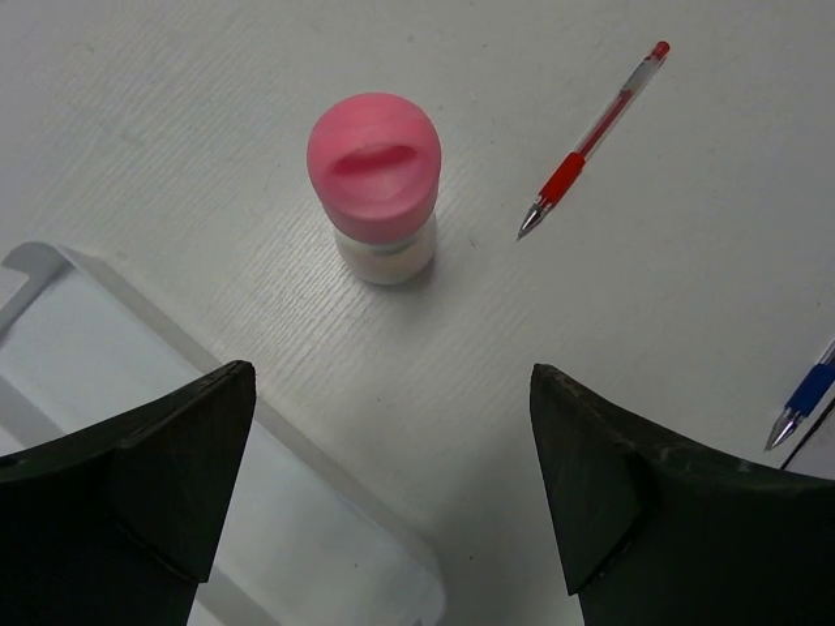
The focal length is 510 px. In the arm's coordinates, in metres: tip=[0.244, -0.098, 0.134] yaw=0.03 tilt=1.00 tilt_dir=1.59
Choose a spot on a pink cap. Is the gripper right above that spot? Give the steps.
Pink cap: at (375, 144)
Where the gripper would land: (395, 376)
Gap right in the image ≈ -0.004 m
Gap up in the image ≈ 0.065 m
Image right, in the arm's axes = (cos(yaw), sin(yaw)) = (cos(0.03), sin(0.03)) = (1.000, 0.030)
Image up, in the arm's axes = (-sin(yaw), cos(yaw)) = (-0.030, 1.000)
Move = gap right × image right + gap up × image up = -0.004 × (1.000, 0.030) + 0.065 × (-0.030, 1.000) = (-0.006, 0.065) m
Goal = tip + move = (0.244, -0.098) + (-0.006, 0.065) = (0.238, -0.033) m
Distance to move = √((-0.006)² + 0.065²) = 0.065 m
Lined up (within 0.02 m)? 0.065 ≥ 0.02, so no
